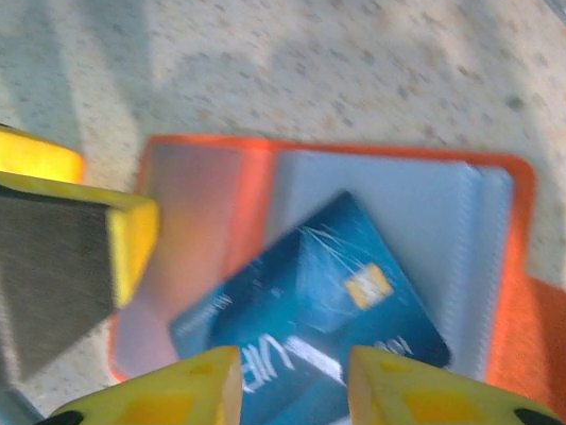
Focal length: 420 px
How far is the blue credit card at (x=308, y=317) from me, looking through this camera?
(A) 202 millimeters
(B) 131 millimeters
B
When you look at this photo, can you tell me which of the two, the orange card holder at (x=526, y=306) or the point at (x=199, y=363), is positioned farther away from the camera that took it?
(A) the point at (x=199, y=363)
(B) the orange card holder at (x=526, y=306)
B
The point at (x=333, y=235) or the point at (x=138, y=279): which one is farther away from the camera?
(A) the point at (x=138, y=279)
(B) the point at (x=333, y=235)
A
